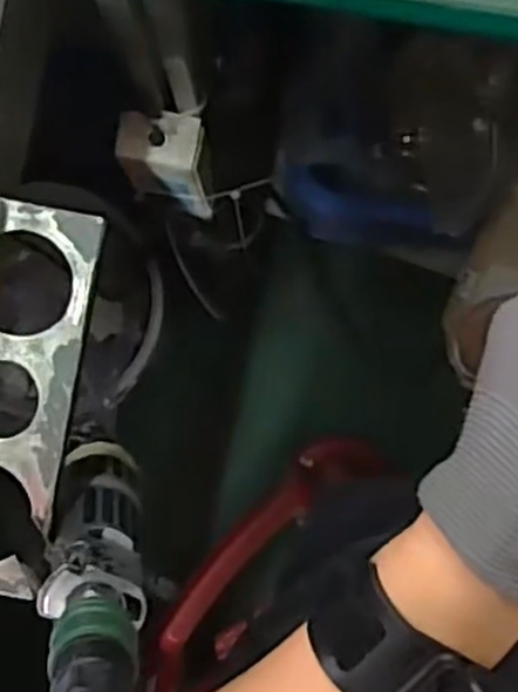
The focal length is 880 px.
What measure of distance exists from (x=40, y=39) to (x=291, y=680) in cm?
29.6

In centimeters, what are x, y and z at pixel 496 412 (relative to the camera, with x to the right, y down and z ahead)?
(7.2, 2.1, 27.7)

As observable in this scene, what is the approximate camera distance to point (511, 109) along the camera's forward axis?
24.19 inches

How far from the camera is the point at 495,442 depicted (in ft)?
0.893

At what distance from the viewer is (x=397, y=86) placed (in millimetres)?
740

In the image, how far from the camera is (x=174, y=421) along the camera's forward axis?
1.024 metres

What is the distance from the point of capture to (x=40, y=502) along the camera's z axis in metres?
0.337

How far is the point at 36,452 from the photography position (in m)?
0.338

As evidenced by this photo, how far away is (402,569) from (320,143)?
525 millimetres

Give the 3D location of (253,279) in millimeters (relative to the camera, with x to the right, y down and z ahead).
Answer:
(-7, -73, 1012)

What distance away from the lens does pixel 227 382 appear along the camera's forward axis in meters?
1.034

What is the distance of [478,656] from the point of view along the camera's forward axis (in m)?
0.297

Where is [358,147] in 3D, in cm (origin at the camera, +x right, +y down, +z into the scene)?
(8.1, -16.4, 77.4)

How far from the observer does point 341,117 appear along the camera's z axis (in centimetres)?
76.2
